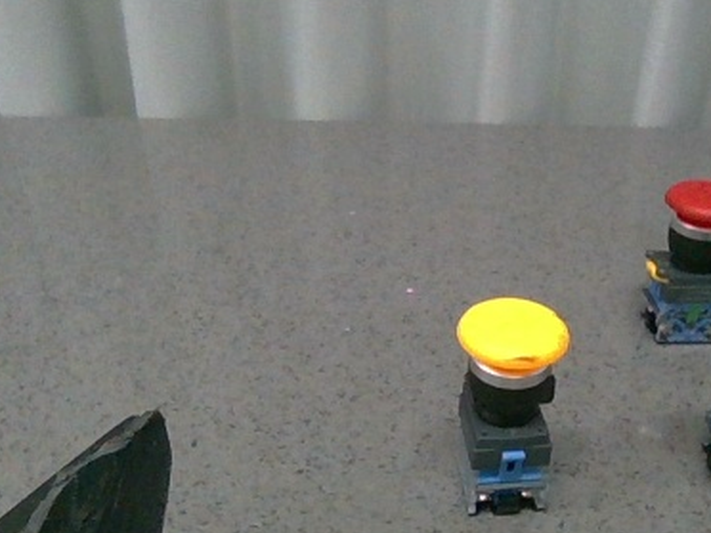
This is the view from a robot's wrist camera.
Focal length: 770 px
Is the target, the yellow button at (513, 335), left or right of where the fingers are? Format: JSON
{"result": "right"}
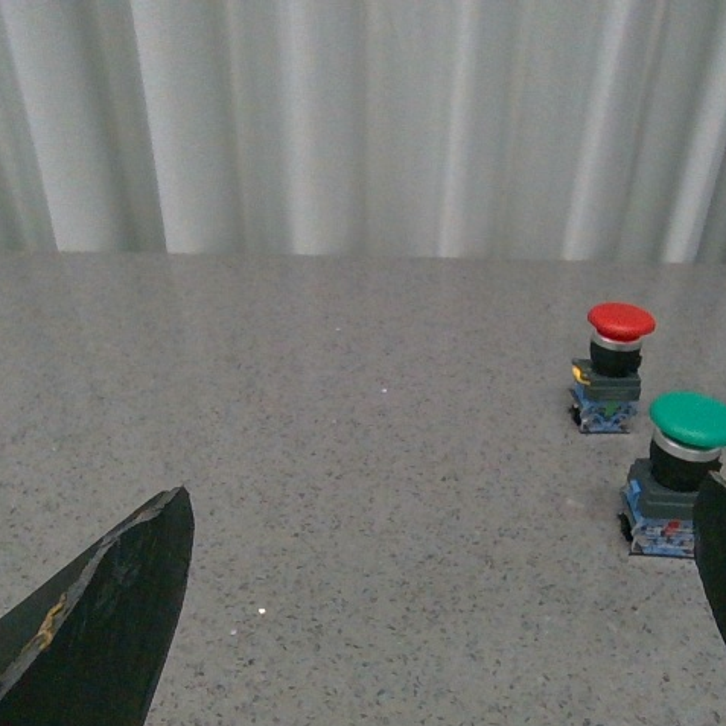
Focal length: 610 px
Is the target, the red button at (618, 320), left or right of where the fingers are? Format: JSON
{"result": "right"}
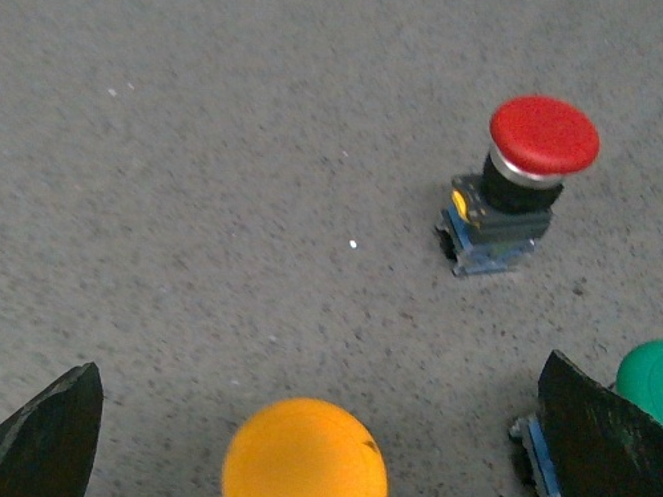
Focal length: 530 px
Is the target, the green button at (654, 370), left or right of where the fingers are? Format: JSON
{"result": "right"}
